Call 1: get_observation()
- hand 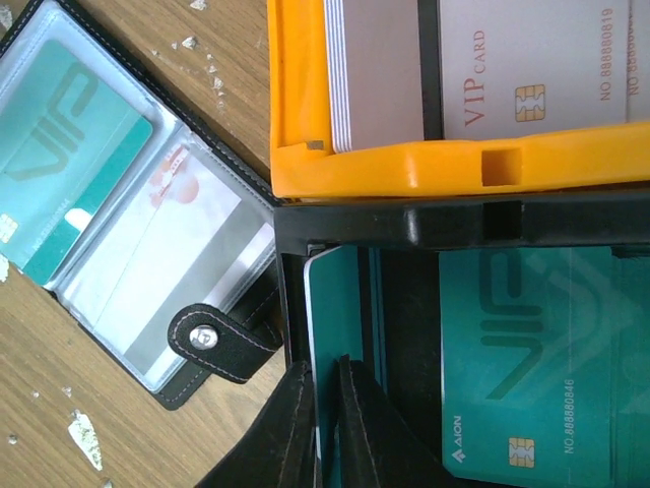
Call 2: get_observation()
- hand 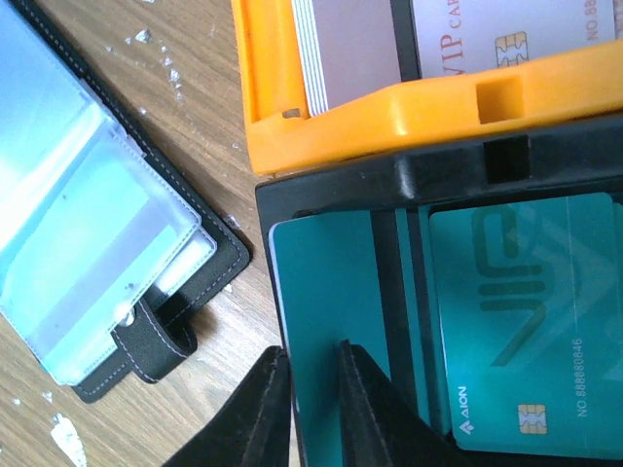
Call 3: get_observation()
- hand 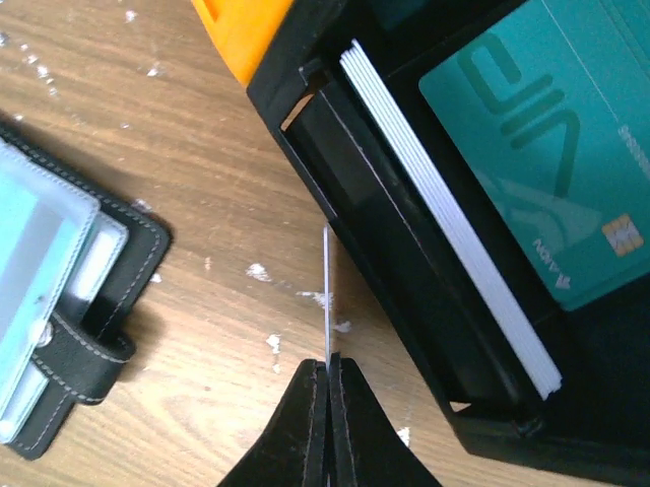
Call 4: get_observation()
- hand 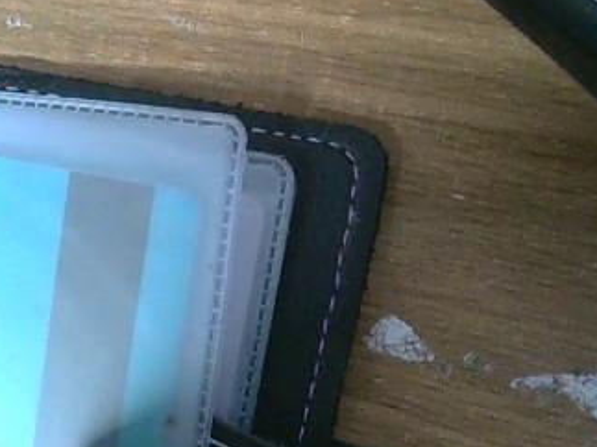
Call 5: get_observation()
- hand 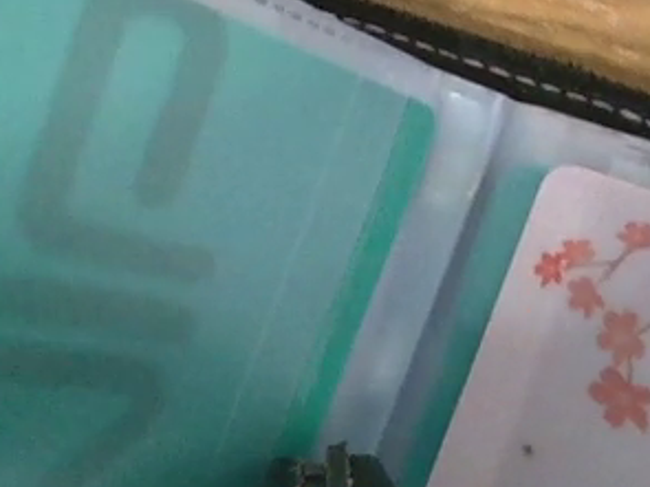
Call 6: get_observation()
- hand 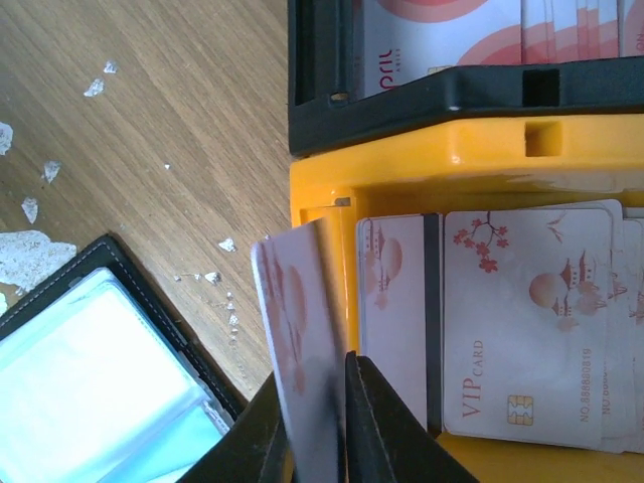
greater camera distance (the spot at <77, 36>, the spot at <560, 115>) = spot at <77, 36>
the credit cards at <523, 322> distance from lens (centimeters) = 14.3
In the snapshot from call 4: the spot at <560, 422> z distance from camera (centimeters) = 9.4
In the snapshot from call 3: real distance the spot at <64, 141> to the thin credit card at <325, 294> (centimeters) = 11.1
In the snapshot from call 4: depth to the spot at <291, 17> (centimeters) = 10.0
